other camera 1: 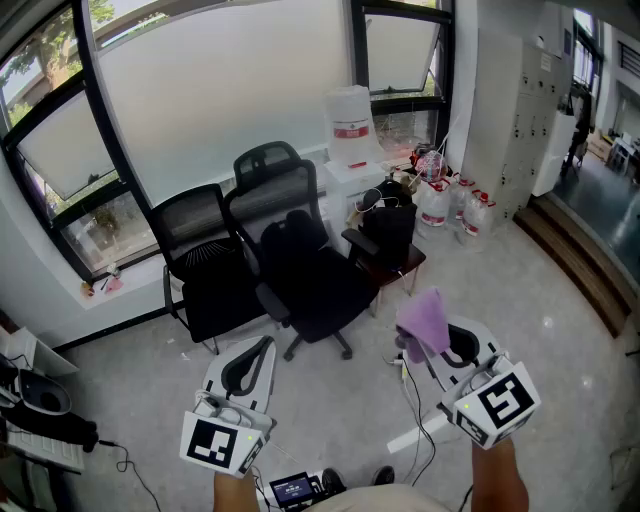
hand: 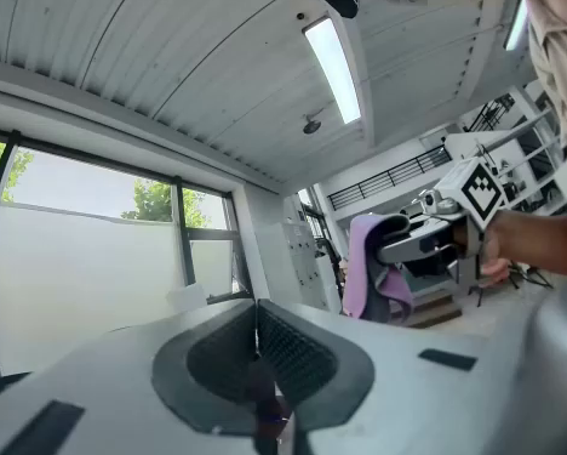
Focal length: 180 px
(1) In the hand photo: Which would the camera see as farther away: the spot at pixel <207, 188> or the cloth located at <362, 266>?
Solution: The spot at pixel <207, 188>
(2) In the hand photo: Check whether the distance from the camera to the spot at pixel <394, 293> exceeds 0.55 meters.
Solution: No
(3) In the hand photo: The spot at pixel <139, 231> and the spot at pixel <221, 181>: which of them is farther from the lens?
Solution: The spot at pixel <221, 181>
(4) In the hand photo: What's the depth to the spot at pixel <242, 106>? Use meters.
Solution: Approx. 1.64 meters
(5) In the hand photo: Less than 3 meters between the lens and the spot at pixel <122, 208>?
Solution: Yes
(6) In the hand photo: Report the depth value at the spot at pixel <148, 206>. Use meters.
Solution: Approx. 1.59 meters
